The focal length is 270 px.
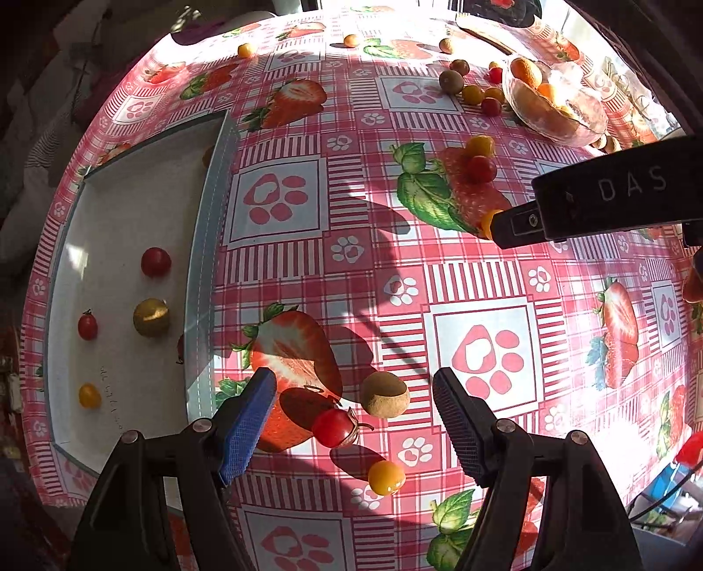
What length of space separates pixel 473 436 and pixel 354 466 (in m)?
0.092

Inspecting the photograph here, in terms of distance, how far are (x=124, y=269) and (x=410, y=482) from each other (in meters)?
0.270

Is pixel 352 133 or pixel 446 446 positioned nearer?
pixel 446 446

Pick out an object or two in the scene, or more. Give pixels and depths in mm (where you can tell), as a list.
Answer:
- tan round fruit (384, 395): 124 mm
- red cherry tomato (335, 428): 125 mm
- small red tomato (87, 325)
- yellow tomato (386, 477): 119 mm
- white tray (132, 211): 186 mm
- golden fruit (150, 317): 137 mm

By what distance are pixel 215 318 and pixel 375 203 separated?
0.130 m

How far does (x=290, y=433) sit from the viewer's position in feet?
0.465

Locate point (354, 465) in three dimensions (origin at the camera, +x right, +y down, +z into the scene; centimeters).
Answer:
(0.0, 9.5, 13.6)

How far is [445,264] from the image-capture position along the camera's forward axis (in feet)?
0.525

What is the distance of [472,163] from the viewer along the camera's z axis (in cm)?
16.5

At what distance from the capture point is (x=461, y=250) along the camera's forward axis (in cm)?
16.2

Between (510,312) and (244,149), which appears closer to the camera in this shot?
(510,312)

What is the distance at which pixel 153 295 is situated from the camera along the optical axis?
163 millimetres

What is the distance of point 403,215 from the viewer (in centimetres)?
17.0

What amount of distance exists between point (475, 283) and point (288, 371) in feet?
0.409

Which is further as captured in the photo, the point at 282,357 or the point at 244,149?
the point at 244,149

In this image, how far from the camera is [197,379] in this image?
0.128m

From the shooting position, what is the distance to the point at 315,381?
0.149 m

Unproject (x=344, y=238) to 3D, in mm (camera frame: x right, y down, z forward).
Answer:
(-6, -39, 168)
